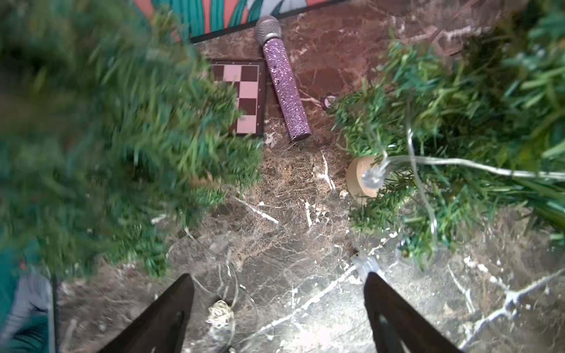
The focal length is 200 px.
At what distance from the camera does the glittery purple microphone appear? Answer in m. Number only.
0.37
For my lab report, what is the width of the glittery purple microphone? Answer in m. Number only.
0.04
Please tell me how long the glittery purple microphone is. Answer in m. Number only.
0.23
